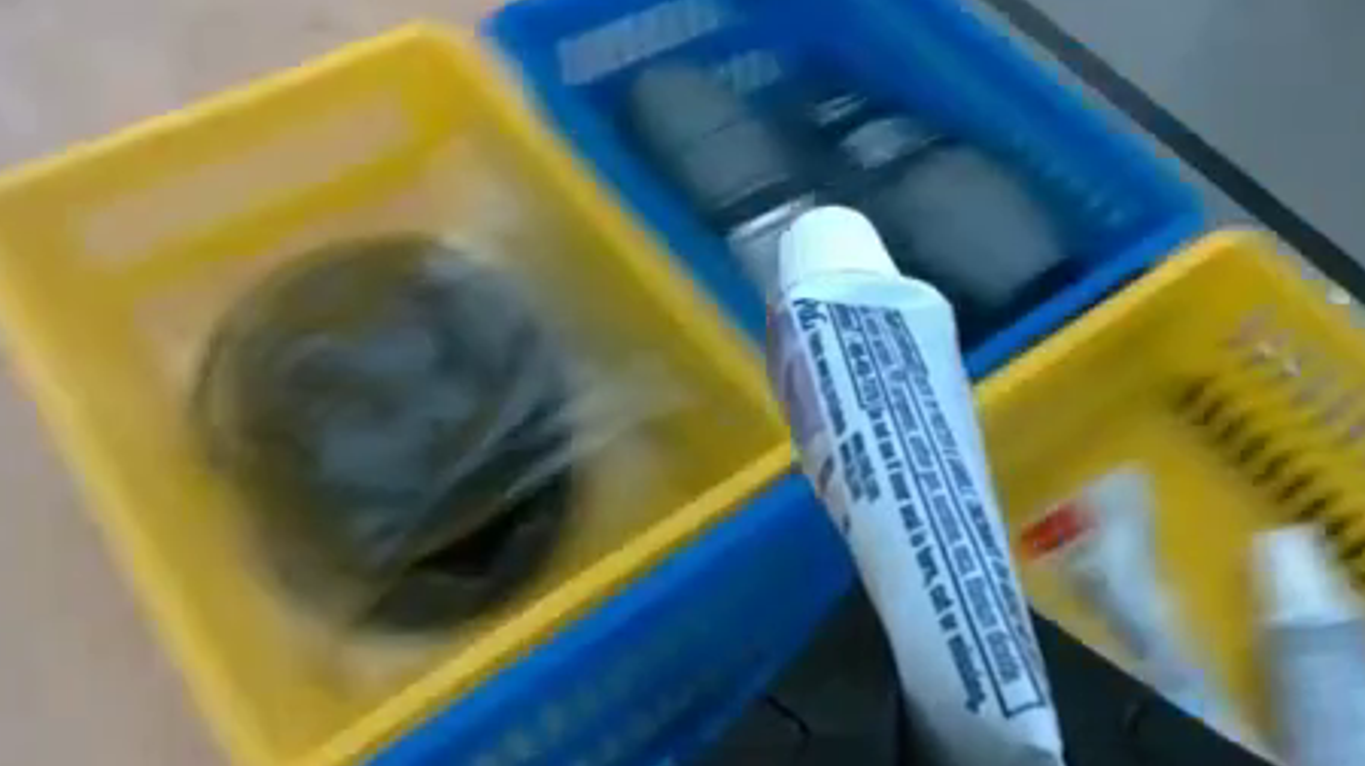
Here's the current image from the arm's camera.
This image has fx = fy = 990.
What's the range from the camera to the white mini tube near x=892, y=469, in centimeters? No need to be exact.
Estimated at 8 cm.
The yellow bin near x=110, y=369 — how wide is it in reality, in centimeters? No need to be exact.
Roughly 11 cm.
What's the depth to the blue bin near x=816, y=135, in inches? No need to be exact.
11 in, roughly.
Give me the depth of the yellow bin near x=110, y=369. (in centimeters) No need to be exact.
Looks like 21 cm.
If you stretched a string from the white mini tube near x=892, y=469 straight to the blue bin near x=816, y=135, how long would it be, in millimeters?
It comes to 216 mm.
